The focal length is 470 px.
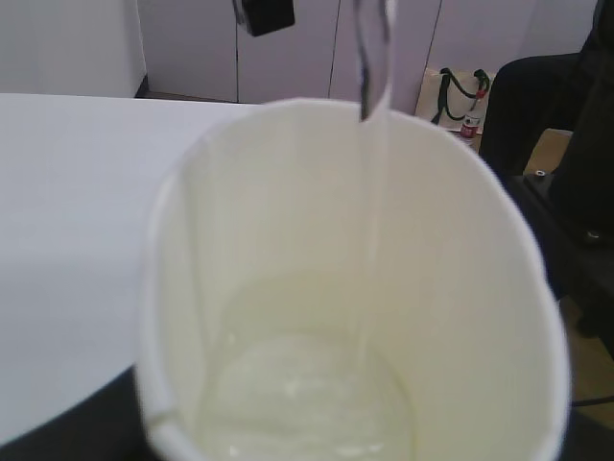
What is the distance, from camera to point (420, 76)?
1.878 m

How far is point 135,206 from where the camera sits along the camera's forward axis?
347 millimetres

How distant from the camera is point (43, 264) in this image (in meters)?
0.294

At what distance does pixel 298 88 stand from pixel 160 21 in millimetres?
547

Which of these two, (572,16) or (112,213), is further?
(572,16)

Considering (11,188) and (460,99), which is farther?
(460,99)

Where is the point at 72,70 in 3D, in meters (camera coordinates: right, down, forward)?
(-0.580, -0.356, 1.177)

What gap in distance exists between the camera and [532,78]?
40.34 inches

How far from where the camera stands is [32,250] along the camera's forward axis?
0.994 feet

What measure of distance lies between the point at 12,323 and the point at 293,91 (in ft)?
5.528

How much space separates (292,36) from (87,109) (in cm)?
139.1

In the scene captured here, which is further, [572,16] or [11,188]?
[572,16]

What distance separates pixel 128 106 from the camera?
46.9 centimetres

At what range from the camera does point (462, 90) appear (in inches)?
73.59

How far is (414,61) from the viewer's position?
184.3 centimetres

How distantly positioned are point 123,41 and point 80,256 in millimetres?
1418

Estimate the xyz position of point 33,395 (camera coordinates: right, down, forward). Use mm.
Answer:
(-131, 86, 227)
